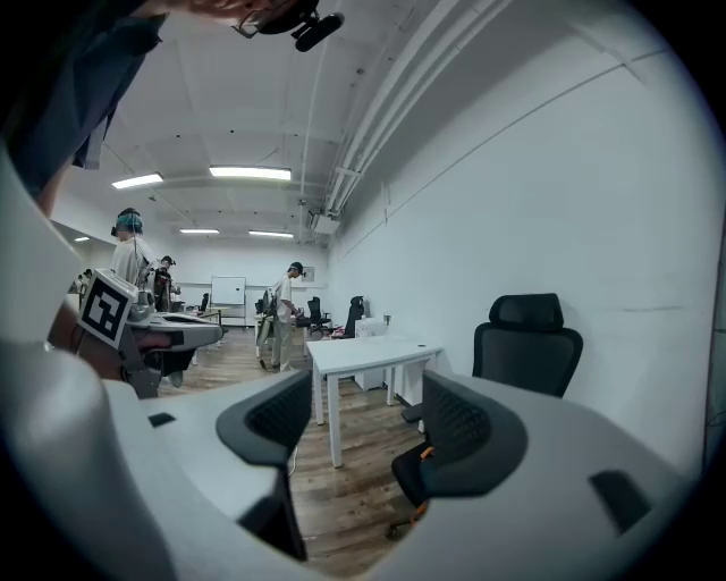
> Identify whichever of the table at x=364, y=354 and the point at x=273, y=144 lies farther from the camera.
point at x=273, y=144
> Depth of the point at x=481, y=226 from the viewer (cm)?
88.9
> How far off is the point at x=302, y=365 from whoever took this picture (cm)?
253.8
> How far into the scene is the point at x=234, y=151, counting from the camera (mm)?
1995
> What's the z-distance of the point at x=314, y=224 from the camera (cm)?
375.1
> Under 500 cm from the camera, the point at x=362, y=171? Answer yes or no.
Yes
